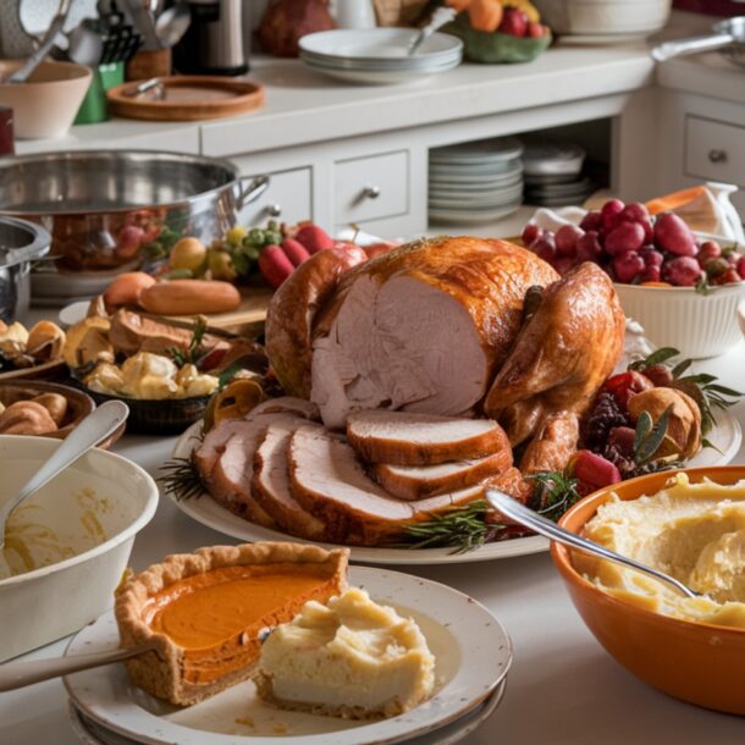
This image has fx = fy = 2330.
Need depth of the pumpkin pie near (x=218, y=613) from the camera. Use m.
Roughly 1.36 metres.
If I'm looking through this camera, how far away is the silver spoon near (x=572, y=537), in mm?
That's 1367 millimetres.
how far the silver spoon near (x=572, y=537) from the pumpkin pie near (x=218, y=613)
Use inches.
It comes to 8 inches.
